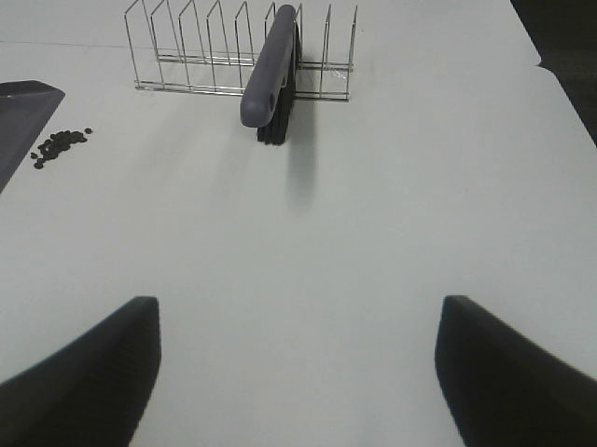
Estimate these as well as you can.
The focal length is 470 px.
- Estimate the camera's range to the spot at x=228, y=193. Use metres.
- Approximately 0.520 metres.
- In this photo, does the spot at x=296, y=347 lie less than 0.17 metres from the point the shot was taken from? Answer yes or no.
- No.
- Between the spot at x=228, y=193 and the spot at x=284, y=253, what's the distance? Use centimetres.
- Approximately 10.8 centimetres.
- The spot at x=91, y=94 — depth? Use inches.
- Approximately 25.8 inches.
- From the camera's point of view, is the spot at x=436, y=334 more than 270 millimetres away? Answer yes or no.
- Yes.
